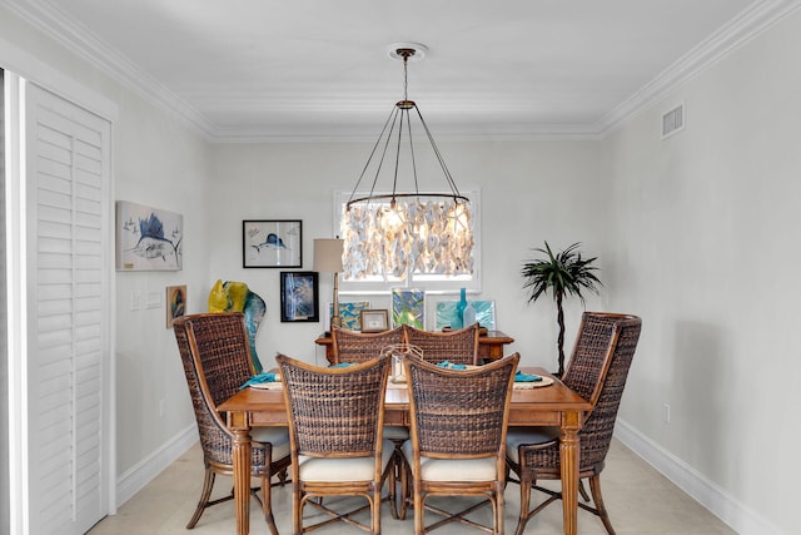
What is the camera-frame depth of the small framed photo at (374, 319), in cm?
533.6
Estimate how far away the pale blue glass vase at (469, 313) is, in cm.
513.7
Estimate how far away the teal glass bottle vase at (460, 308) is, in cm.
529.7
